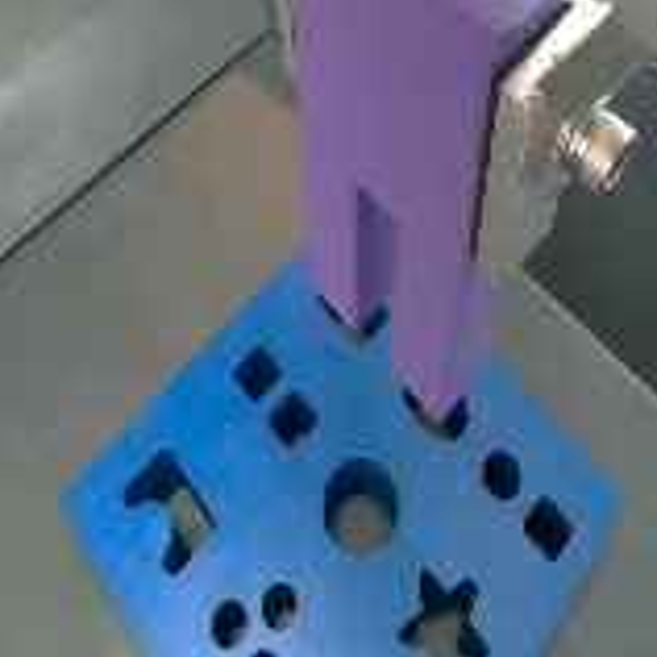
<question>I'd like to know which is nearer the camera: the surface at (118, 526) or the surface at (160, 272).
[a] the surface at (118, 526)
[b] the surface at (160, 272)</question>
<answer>a</answer>
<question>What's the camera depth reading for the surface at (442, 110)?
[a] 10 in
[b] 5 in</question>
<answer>b</answer>
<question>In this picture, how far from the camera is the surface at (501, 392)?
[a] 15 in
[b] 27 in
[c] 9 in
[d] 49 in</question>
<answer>a</answer>
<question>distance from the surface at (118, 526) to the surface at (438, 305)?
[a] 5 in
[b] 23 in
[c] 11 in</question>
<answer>c</answer>
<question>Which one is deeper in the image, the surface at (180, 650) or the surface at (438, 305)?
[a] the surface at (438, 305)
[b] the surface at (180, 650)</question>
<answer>b</answer>
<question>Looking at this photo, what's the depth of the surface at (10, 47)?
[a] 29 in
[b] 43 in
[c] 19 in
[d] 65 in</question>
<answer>c</answer>
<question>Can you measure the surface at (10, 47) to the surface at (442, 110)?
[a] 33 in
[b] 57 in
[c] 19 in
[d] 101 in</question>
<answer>c</answer>
